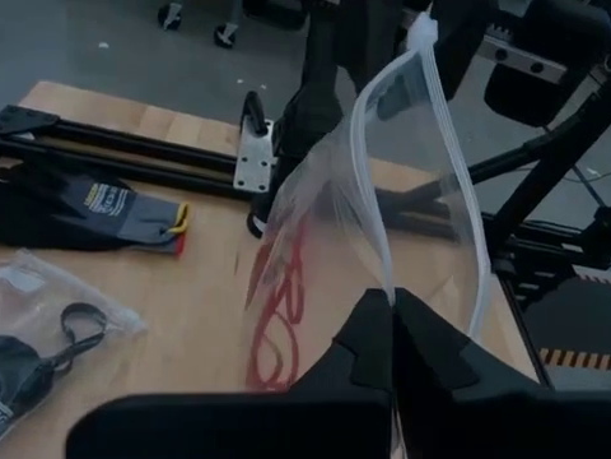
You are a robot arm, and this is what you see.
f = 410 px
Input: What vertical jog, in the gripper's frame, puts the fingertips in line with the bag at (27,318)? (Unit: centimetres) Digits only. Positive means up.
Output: -14.9
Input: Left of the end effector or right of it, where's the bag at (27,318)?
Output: left
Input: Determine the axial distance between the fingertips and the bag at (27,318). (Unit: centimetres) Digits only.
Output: 23.3
